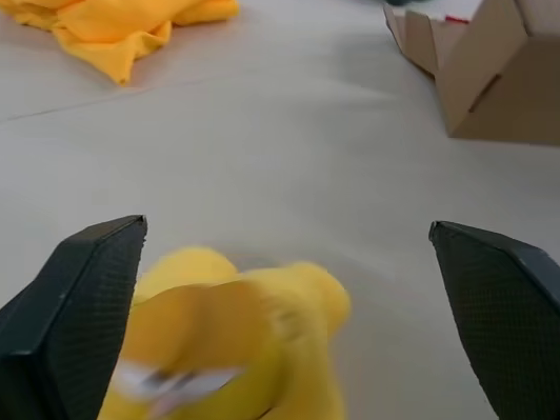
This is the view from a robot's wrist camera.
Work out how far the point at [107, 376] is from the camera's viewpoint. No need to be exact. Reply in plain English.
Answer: 8 centimetres.
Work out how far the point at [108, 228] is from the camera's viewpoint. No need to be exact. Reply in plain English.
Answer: 8 centimetres.
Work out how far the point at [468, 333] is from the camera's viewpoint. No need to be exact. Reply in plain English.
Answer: 9 centimetres.
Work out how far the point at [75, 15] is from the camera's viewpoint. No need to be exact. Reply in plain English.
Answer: 31 centimetres.
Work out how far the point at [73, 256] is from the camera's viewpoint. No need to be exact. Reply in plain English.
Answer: 7 centimetres.
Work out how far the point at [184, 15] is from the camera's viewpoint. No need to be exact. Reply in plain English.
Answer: 38 centimetres.
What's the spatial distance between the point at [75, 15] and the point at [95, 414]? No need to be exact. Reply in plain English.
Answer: It's about 33 centimetres.
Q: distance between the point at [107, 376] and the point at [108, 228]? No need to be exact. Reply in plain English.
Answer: I'd say 3 centimetres.
